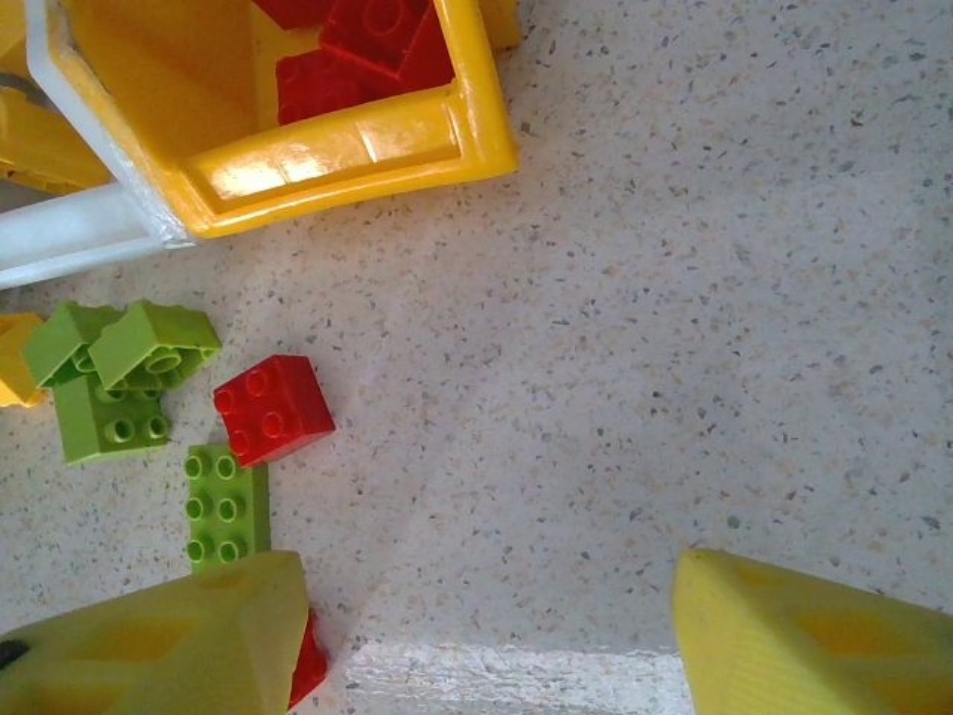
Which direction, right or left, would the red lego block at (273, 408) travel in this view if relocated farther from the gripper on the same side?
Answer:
left
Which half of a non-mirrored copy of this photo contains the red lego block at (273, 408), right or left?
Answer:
left
